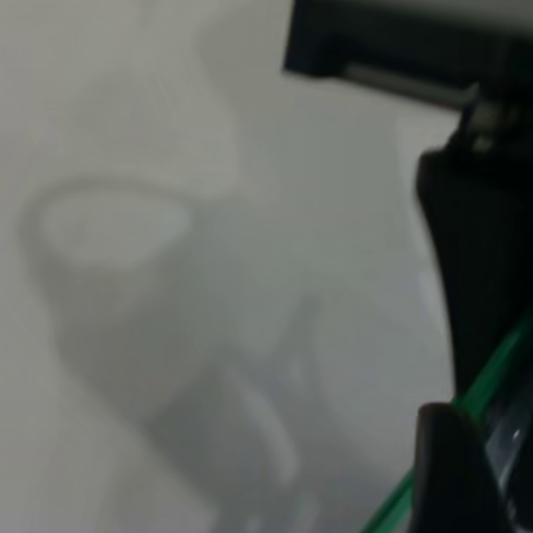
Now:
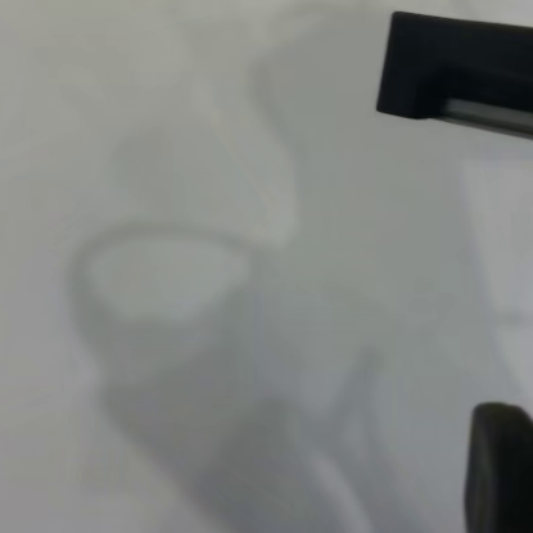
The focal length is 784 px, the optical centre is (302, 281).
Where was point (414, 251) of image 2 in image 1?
[360, 203]
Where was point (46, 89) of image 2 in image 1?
[11, 61]
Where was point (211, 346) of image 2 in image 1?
[176, 296]
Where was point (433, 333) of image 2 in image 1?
[378, 277]
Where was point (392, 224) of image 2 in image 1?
[339, 179]
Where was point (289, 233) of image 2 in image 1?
[245, 190]
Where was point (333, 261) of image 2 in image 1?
[286, 215]
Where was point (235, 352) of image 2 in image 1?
[199, 301]
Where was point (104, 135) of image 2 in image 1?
[68, 104]
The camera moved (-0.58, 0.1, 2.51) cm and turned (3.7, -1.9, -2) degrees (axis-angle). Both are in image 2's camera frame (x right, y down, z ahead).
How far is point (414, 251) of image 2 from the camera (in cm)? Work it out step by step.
Match in image 1: (360, 203)
Lens distortion: small
Corrected for the turn = (360, 203) rotated by (-3.7, 1.9, 2) degrees = (388, 256)
Parallax in x = 388 - 414 = -26 px
Pixels from centre = 388 - 302 = 86 px
Depth = (focal length * move right - pixels from centre * move ahead) / parallax = (784 * (-0.58) - 86 * 2.51) / (-26) = (-454.72 - 215.86) / (-26) = -670.58 / (-26) = 25.8 cm
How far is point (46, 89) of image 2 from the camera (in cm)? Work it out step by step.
Match in image 1: (11, 61)
Lens distortion: small
Corrected for the turn = (11, 61) rotated by (-3.7, 1.9, 2) degrees = (51, 108)
Parallax in y = 108 - 89 = 19 px
Pixels from centre = 108 - 281 = -173 px
Depth = (focal length * move down - pixels from centre * move ahead) / parallax = (784 * 0.1 - (-173) * 2.51) / 19 = (78.4 - (-434.23)) / 19 = 512.63 / 19 = 27.0 cm
